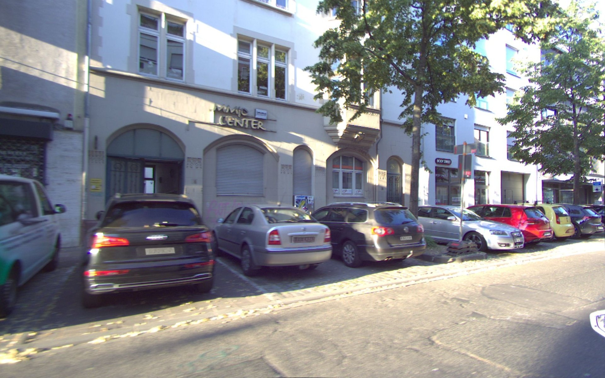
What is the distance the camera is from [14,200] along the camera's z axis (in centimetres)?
466

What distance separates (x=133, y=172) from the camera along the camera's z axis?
10.7m

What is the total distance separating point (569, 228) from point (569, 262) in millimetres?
6076

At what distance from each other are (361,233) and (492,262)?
3.76 meters

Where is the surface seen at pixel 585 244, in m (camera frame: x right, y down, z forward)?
(10.01, 1.82, 11.07)

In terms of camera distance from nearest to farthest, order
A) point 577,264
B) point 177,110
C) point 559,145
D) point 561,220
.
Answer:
1. point 577,264
2. point 177,110
3. point 561,220
4. point 559,145

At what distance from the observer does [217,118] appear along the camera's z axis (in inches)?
459

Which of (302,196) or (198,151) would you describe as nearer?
(198,151)

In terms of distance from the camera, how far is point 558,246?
10.6m

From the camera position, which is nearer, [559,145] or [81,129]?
[81,129]

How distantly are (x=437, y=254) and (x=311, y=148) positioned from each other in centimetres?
733

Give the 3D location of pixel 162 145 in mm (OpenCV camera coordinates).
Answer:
(-4997, -1560, 10919)

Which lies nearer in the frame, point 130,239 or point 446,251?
point 130,239

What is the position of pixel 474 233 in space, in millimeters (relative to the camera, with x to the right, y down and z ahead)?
(5173, 1249, 9456)

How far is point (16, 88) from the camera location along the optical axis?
8.80 meters

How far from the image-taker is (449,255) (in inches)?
310

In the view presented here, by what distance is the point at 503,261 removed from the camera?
26.6 ft

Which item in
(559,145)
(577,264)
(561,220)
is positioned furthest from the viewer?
(559,145)

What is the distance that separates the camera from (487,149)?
20.9m

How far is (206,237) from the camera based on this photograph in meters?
4.97

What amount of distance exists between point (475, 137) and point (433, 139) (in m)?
4.67

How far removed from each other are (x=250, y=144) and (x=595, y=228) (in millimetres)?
14924

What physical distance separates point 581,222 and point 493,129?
9.81m
